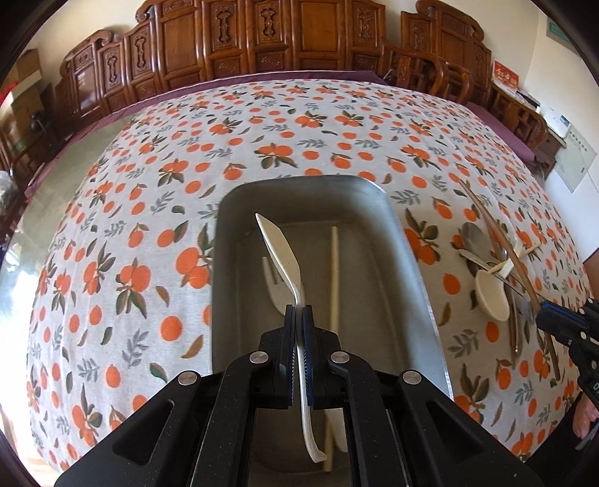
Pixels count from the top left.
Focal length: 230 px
**Question:** Give an estimate of the distance between the surface at (198, 323) and the surface at (119, 172). Measure in centimetres.
**Answer:** 30.8

**Question:** what is distance of the surface at (371, 208) to the camera
Measure in centimetres.
**Answer:** 17.7

**Question:** Looking at this photo, is the surface at (198, 323) farther from the camera than the surface at (312, 165)? Write 1 for yes and 0 for no.
**Answer:** 0

